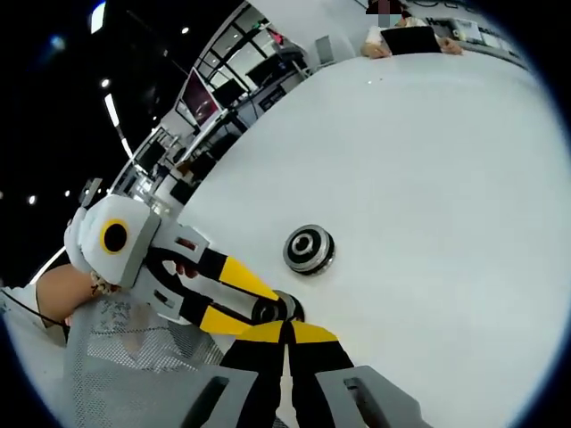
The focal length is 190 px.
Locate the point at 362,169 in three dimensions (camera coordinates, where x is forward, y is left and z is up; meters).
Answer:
(0.191, -0.084, 0.065)

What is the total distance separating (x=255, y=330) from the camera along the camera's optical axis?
3.38 inches

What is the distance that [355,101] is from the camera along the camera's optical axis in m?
0.307

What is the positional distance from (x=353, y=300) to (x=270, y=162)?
282 mm

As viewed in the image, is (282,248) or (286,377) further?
(282,248)

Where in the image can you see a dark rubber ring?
(278, 308)

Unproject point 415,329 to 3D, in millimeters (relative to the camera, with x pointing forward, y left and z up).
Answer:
(87, -81, -64)

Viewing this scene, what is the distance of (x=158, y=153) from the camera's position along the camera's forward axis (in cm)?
268.7

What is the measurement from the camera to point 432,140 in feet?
0.499

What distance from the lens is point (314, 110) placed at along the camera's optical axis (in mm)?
388

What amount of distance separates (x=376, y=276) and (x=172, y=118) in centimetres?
565.3

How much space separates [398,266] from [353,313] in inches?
1.84

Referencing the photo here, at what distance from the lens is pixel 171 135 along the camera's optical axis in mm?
3895

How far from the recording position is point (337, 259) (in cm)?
15.1

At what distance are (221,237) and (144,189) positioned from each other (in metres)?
4.882

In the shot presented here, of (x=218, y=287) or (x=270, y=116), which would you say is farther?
(x=270, y=116)

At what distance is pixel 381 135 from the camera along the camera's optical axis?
0.205m

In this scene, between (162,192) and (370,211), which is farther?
(162,192)
